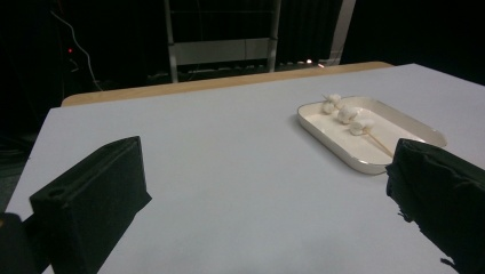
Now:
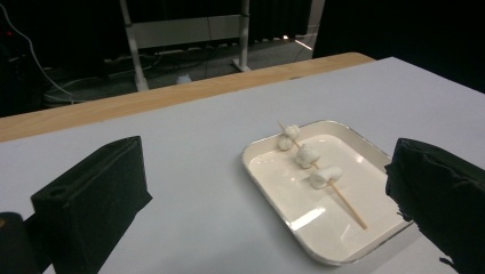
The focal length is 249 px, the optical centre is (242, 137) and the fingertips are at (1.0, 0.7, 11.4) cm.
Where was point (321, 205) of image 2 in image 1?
[360, 144]
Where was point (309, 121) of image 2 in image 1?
[346, 95]
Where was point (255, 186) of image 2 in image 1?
[308, 132]
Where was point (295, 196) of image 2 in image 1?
[339, 139]
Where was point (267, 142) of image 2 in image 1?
[314, 106]
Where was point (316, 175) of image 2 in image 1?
[354, 123]
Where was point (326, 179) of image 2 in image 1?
[362, 126]
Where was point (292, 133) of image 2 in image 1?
[334, 98]
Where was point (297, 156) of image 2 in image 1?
[339, 115]
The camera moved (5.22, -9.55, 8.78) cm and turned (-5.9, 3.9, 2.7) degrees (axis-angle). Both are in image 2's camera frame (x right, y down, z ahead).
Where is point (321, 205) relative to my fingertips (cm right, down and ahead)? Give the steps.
In image 1: (360, 144)
Lens distortion: small
Corrected for the turn = (360, 144) rotated by (5.9, -3.9, -2.7) degrees = (340, 113)
Disparity in y = 113 - 205 = -92 px
Pixels from centre = 113 - 137 = -24 px
Depth = (focal length * move down - pixels from centre * move ahead) / disparity = (249 * (-9.55) - (-24) * 8.78) / (-92) = (-2377.95 - (-210.72)) / (-92) = -2167.23 / (-92) = 23.6 cm
Right of the camera = (x - centre x) * depth / focal length = (321 - 242) * 23.6 / 249 = 7.5 cm
Down from the camera = (y - centre y) * depth / focal length = (205 - 137) * 23.6 / 249 = 6.4 cm
Offset = (right, down, depth) - fingertips = (7.5, 6.4, 23.6) - (1.0, 0.7, 11.4) = (6.5, 5.7, 12.2) cm
If I closed now, would that point be between the fingertips? no
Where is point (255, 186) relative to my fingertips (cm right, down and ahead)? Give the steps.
In image 1: (308, 132)
Lens distortion: small
Corrected for the turn = (308, 132) rotated by (5.9, -3.9, -2.7) degrees = (290, 104)
Disparity in y = 104 - 186 = -82 px
Pixels from centre = 104 - 137 = -33 px
Depth = (focal length * move down - pixels from centre * move ahead) / disparity = (249 * (-9.55) - (-33) * 8.78) / (-82) = (-2377.95 - (-289.74)) / (-82) = -2088.21 / (-82) = 25.5 cm
Right of the camera = (x - centre x) * depth / focal length = (255 - 242) * 25.5 / 249 = 1.3 cm
Down from the camera = (y - centre y) * depth / focal length = (186 - 137) * 25.5 / 249 = 5.0 cm
Offset = (right, down, depth) - fingertips = (1.3, 5.0, 25.5) - (1.0, 0.7, 11.4) = (0.3, 4.3, 14.1) cm
If I closed now, would that point be between the fingertips? no
